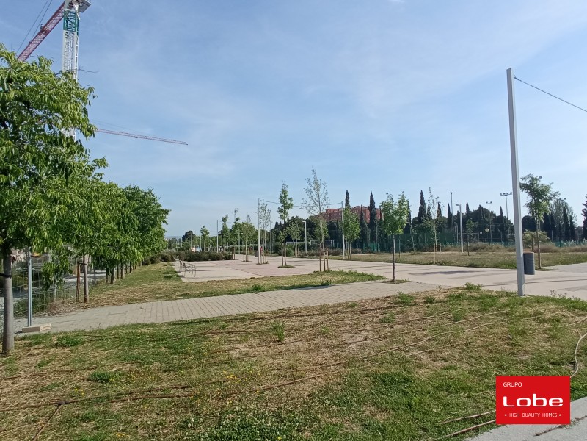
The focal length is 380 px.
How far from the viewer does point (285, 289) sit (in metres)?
14.3

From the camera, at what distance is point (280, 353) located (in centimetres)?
579

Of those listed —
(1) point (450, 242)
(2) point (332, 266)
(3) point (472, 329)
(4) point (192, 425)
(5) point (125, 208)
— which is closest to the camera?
(4) point (192, 425)

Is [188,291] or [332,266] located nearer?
[188,291]

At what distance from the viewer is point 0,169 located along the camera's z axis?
532 cm

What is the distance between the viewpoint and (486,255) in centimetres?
3731

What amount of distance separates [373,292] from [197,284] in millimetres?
8913

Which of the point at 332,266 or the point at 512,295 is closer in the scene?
the point at 512,295

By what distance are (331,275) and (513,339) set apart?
1297cm

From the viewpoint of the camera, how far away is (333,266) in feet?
96.7

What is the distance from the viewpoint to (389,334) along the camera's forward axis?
21.9ft

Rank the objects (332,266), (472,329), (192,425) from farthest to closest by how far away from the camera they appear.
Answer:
1. (332,266)
2. (472,329)
3. (192,425)

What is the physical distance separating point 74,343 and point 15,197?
309 centimetres

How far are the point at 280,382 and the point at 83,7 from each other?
66.9 metres

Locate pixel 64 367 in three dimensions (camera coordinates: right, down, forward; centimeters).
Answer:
(-335, 214, 558)

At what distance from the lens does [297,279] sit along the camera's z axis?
18.3m

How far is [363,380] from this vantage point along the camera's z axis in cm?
459

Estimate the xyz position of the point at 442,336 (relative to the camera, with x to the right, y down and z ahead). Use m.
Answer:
(2.47, 1.93, 6.36)

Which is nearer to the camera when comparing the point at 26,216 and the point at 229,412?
the point at 229,412

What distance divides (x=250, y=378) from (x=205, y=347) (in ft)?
5.93

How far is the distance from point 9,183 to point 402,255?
1715 inches

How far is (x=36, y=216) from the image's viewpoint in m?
5.16

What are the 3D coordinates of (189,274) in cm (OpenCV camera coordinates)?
(-666, 346, 2453)
